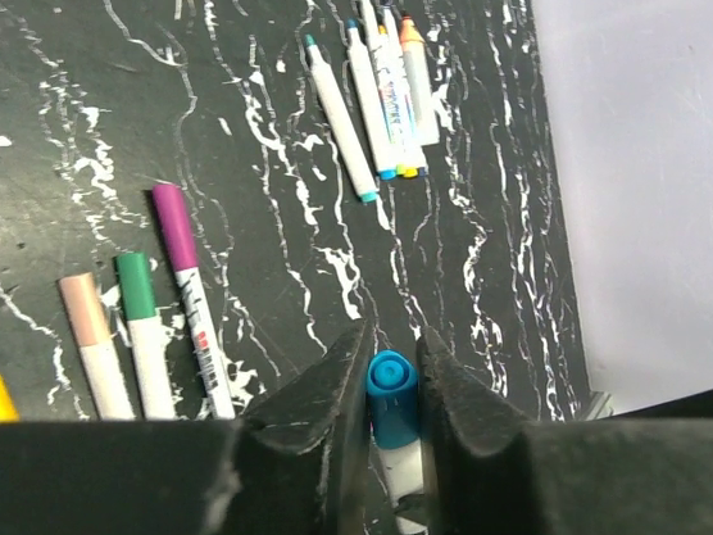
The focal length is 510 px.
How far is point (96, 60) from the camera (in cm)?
22.4
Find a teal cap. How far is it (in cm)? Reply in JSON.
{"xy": [134, 267], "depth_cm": 22.4}
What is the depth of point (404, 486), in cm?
15.7
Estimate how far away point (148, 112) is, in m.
0.241
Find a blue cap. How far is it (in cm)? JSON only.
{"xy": [390, 376], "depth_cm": 11.8}
